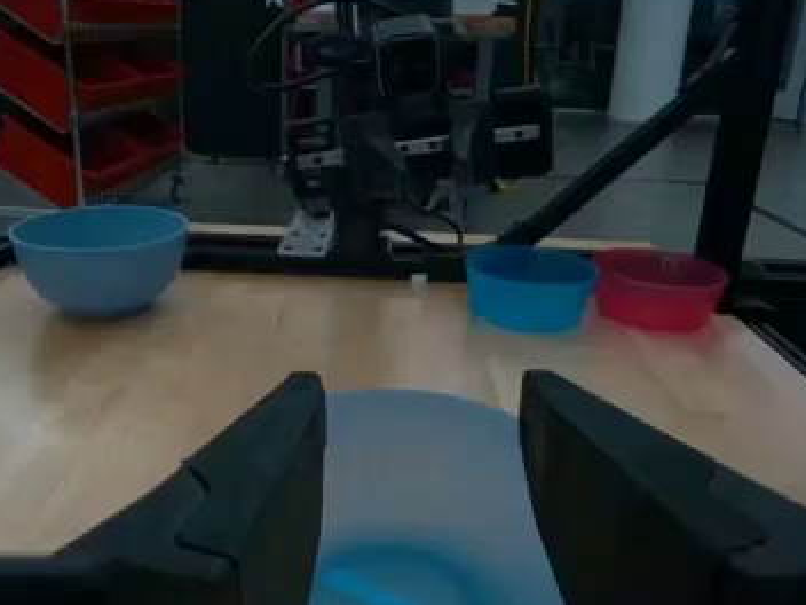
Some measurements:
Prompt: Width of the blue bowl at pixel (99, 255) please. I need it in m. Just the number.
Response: 0.128

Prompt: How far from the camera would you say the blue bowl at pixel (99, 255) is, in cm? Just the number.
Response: 59.4

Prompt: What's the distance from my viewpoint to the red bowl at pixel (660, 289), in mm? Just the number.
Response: 637

